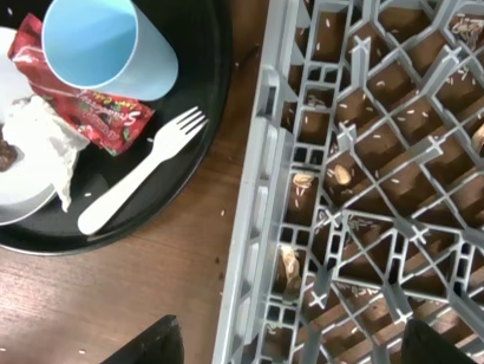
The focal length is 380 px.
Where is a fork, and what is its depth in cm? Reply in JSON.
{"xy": [177, 132], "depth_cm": 34.1}
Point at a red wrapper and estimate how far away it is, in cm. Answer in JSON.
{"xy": [109, 118], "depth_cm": 34.5}
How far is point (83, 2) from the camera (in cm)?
28.3
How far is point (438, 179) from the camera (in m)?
0.309
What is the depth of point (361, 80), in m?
0.293
